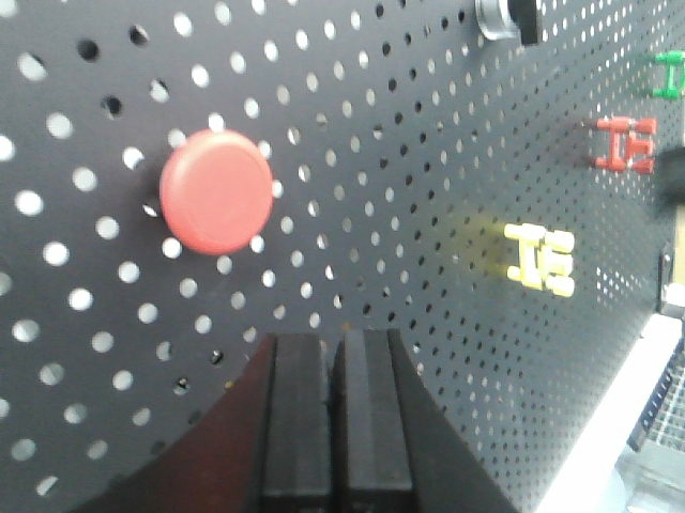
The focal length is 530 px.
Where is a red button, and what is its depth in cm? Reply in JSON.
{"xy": [216, 192], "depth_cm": 17.0}
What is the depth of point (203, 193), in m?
0.167
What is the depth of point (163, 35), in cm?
17.0
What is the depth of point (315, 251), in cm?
23.1
